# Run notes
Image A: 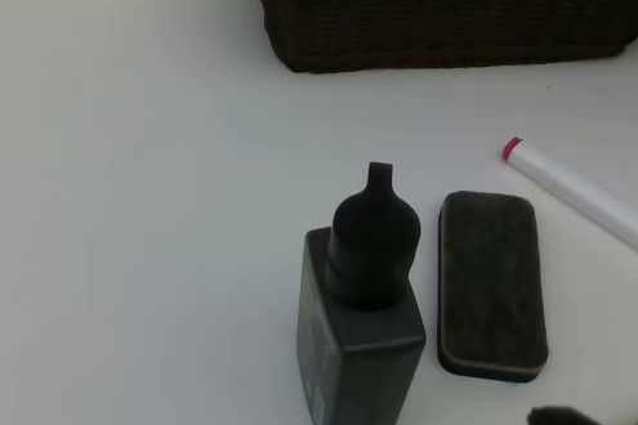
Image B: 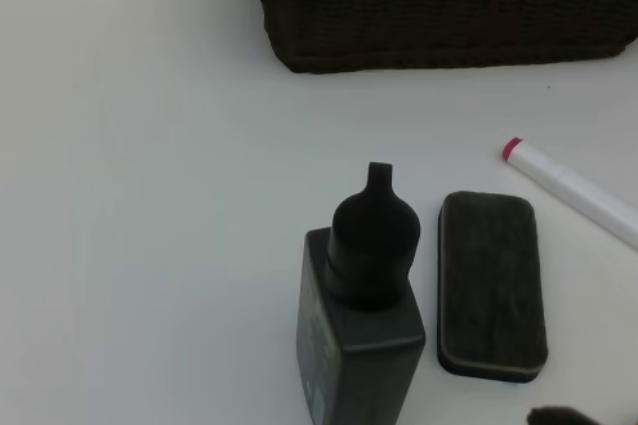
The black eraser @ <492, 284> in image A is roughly 52 millimetres across.
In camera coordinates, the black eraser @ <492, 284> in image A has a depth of 408 millimetres.
